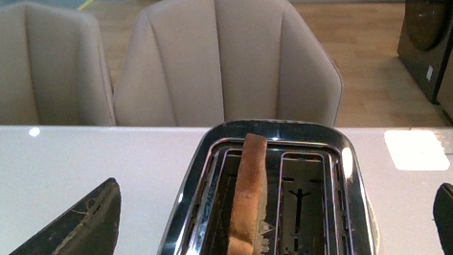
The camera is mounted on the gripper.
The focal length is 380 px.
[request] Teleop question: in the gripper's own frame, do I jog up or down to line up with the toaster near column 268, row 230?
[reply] The gripper should go down.
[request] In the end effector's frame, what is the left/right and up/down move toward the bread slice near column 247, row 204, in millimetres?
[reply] Go 7 mm left and 117 mm down.
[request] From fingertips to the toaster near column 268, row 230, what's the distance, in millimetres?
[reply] roughly 183 mm
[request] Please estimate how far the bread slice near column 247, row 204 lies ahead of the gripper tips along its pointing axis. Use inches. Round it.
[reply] 5 in along the approach axis.
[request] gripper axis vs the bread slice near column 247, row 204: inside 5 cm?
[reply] nope
